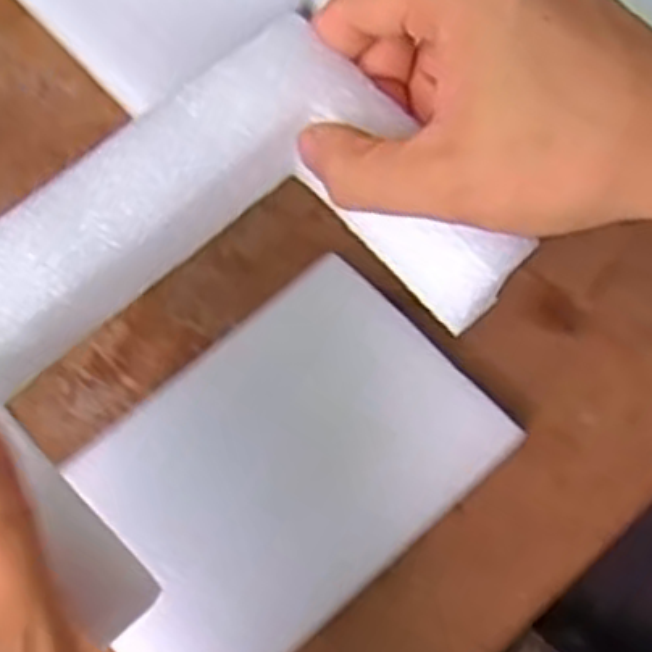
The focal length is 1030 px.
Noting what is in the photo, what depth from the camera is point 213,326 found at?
44.0 centimetres

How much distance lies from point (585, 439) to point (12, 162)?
0.277m

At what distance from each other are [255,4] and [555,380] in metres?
0.207

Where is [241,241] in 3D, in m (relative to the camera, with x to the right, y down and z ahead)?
(-0.037, -0.037, 0.456)

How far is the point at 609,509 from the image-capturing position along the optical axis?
0.419 meters

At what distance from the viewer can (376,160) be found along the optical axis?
31.0 cm

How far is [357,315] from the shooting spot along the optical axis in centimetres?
42.6

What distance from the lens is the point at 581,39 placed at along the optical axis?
0.289 metres

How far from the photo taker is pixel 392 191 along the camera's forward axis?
1.018ft

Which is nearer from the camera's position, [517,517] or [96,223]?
[96,223]

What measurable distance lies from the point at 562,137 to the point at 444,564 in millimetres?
185

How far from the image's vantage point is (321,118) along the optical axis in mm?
332

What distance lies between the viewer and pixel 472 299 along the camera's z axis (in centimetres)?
33.5

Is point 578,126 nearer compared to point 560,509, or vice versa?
point 578,126

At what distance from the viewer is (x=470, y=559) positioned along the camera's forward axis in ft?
1.336

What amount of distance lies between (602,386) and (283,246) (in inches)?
5.82

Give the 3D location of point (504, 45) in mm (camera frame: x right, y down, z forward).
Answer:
(47, -74, 288)

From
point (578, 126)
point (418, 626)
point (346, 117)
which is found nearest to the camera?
point (578, 126)

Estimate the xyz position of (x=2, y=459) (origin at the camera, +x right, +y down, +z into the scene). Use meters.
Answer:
(-0.077, 0.031, 0.239)

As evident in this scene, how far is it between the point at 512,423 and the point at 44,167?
0.232 m

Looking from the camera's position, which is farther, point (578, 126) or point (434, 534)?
point (434, 534)

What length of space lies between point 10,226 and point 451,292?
0.139 metres

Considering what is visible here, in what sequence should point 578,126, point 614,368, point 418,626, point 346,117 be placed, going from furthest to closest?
point 614,368
point 418,626
point 346,117
point 578,126
